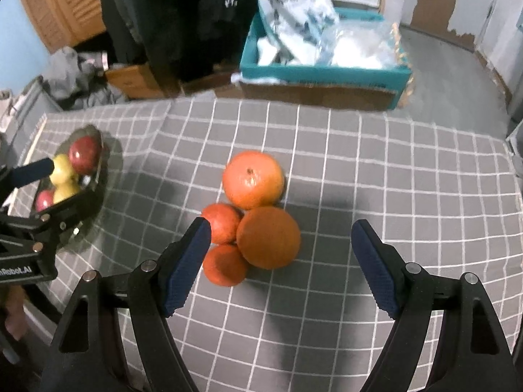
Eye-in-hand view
Query: Does moving the orange located at (268,234) a short way to the left in the image take it farther from the dark red apple located at (89,160)?
Result: No.
Query: Tracing a straight line with your finger from the dark red apple located at (89,160) toward the orange located at (268,234), do you move right or left?
Result: Right.
